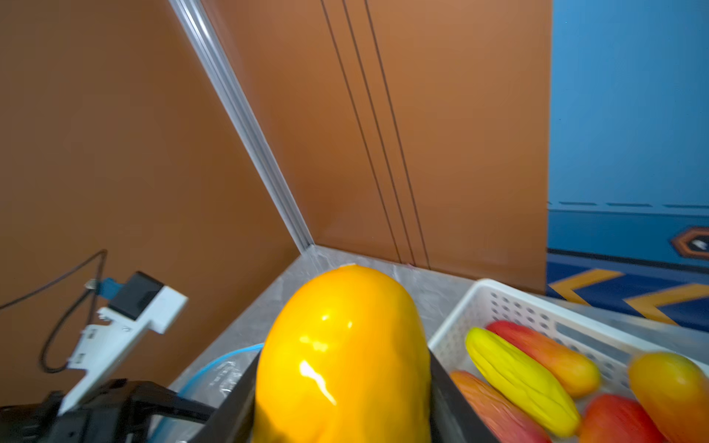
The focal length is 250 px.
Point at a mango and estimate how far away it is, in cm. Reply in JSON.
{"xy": [345, 356], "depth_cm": 6.6}
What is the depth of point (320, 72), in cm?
45.2
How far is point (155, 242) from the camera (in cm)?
53.9
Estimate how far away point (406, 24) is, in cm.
33.1
